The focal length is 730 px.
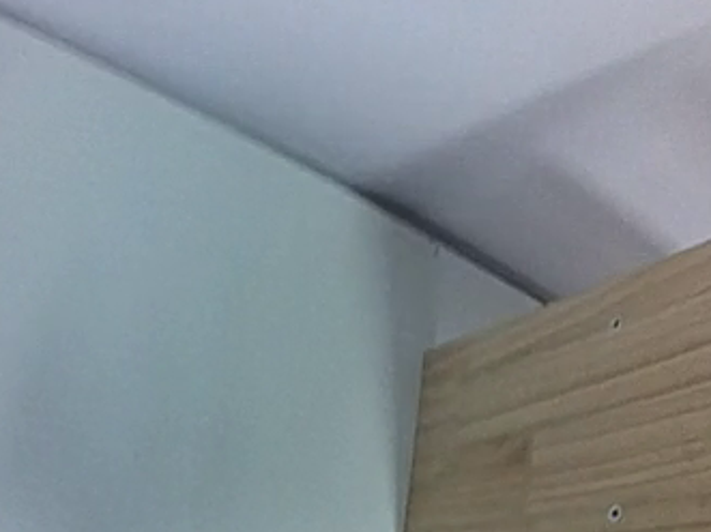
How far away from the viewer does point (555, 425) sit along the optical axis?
0.486 meters

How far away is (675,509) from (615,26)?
0.329m

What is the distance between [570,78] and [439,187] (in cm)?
18.2

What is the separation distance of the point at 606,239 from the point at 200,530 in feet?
1.576

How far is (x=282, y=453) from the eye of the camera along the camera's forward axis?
530 mm

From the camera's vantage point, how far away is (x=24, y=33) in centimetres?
52.2

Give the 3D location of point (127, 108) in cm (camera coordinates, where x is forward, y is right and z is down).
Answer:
(55.5, -17.9, -12.8)

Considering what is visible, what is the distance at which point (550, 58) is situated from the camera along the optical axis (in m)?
0.524

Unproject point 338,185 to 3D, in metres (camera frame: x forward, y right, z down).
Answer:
(0.660, -0.015, -0.073)

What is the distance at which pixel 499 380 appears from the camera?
55.4 cm

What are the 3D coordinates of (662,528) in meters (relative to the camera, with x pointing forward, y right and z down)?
(0.380, 0.180, 0.148)

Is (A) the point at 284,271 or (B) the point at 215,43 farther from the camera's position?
(A) the point at 284,271

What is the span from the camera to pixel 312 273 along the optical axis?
60.6cm

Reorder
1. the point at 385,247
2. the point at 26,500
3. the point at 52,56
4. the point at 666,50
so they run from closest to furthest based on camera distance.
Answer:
the point at 26,500, the point at 666,50, the point at 52,56, the point at 385,247

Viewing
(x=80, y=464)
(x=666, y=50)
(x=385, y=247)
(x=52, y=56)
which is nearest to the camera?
(x=80, y=464)

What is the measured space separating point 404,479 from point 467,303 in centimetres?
19.3

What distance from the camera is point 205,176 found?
0.575 metres

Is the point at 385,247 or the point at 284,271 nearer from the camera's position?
the point at 284,271

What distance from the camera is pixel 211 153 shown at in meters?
0.587

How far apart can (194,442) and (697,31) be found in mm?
466

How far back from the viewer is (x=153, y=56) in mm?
567

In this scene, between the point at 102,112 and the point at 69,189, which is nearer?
the point at 69,189

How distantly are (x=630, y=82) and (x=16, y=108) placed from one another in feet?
1.522
